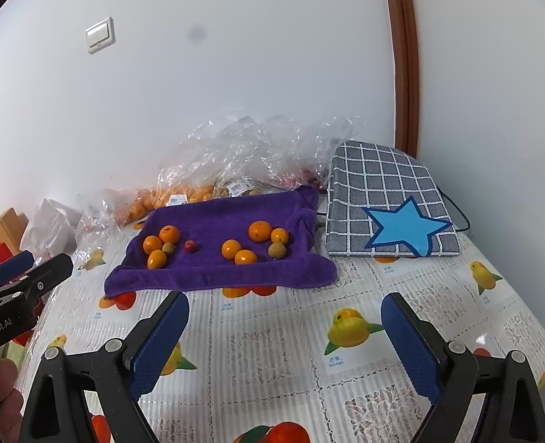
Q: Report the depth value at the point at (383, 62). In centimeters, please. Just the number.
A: 54.4
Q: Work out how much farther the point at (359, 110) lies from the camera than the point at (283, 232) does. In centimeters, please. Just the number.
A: 20.6
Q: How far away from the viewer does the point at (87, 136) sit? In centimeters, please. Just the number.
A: 55.8
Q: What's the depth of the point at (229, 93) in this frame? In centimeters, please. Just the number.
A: 57.1
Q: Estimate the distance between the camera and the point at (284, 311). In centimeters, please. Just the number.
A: 32.3
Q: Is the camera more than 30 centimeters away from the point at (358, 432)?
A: No.
